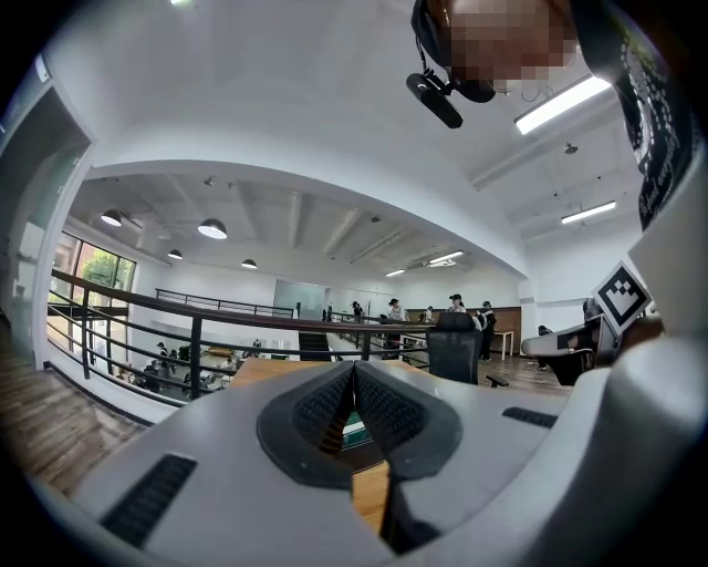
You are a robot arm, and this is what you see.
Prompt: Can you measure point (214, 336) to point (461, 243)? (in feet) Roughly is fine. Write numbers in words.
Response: Twenty-three feet

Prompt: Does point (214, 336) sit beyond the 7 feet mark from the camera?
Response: Yes

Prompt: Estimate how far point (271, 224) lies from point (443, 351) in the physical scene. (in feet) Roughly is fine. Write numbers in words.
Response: Eighteen feet

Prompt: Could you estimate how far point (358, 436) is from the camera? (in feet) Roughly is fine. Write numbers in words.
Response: One foot

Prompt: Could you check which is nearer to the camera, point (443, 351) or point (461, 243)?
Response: Point (443, 351)

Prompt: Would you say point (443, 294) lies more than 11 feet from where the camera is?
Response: Yes

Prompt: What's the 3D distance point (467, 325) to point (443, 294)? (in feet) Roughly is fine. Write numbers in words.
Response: Fifteen feet

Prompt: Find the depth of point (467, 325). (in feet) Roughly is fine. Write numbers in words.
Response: Four feet

